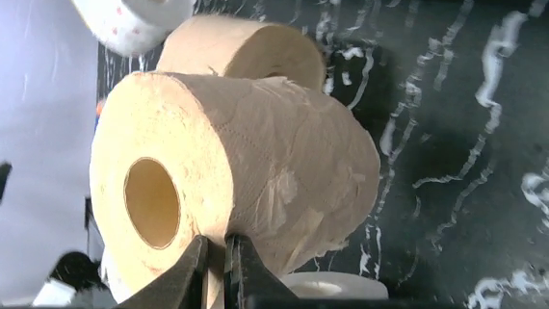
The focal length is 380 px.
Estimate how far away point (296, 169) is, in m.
0.15
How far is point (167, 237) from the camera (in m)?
0.18
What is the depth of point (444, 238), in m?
0.26
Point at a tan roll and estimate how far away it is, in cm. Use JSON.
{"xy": [212, 43], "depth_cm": 29.0}
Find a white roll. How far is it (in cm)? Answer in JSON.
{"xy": [130, 5], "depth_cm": 44.4}
